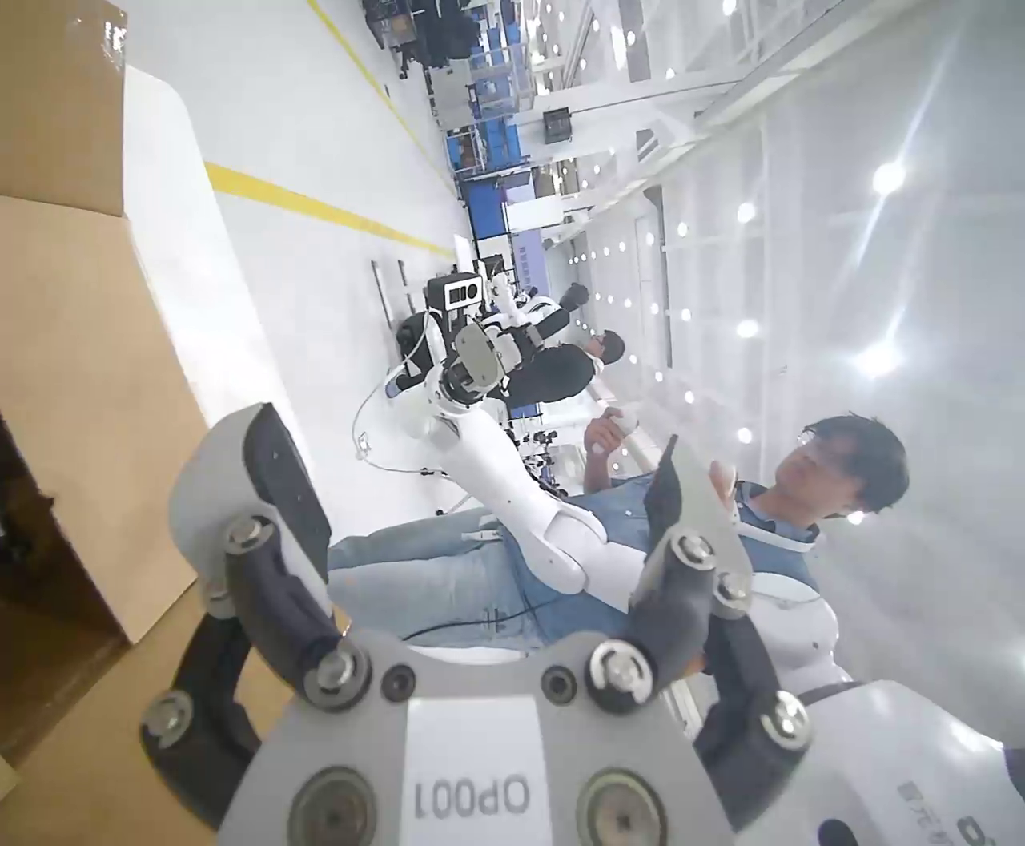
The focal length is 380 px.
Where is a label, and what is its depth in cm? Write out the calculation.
Location: (475, 783)
Endpoints: (404, 770), (545, 770)
Size in pixels = 545 − 404 = 141 px
Real size ≈ 2.1 cm
Depth = focal length × real size / size in pixels = 380 × 2.1 / 141 = 5.7 cm
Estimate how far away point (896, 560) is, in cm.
278.0
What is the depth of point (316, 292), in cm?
203.8
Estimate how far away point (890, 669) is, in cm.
279.1
